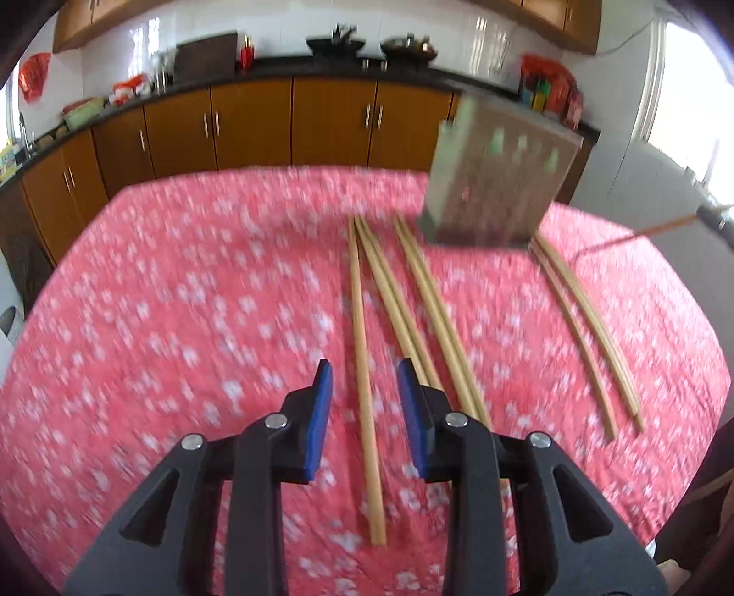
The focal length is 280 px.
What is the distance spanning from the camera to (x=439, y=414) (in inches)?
3.17

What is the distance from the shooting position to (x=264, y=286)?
20.1 cm

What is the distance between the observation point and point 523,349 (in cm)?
18.7

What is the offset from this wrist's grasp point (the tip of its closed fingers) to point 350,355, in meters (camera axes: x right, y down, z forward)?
(-0.010, 0.000, 0.040)

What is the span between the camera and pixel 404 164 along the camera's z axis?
1345 mm

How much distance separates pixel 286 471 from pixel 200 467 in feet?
0.08

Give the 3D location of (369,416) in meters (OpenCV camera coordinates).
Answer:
(0.002, 0.064, 0.144)

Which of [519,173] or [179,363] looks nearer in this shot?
[179,363]

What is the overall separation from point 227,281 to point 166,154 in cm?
140.0

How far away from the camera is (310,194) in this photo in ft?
1.00

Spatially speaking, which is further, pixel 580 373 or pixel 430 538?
pixel 580 373

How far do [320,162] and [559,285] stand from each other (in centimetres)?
128.7

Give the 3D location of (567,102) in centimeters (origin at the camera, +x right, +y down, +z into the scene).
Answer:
(136.5, -133.5, 118.1)

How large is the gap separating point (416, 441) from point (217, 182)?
377 mm

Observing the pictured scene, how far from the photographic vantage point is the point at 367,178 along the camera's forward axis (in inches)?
13.78

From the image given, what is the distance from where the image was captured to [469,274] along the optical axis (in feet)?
0.79

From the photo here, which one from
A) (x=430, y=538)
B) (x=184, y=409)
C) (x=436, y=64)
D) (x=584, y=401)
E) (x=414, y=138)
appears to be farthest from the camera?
(x=436, y=64)

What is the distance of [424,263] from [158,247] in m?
0.25

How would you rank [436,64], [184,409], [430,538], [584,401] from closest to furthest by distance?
[430,538], [184,409], [584,401], [436,64]

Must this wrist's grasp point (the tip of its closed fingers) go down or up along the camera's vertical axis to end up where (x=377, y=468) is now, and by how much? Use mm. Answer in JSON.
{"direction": "down", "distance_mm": 51}

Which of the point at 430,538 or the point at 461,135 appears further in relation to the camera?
the point at 461,135

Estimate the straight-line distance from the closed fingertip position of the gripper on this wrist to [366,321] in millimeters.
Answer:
64

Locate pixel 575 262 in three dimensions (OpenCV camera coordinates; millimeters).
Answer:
(275, -49, 293)

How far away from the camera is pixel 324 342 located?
0.574 feet

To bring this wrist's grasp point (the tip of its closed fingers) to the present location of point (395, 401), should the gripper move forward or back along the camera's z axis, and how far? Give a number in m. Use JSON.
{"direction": "forward", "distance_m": 0.023}

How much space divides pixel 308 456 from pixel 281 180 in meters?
0.33

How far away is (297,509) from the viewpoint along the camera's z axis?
105 millimetres
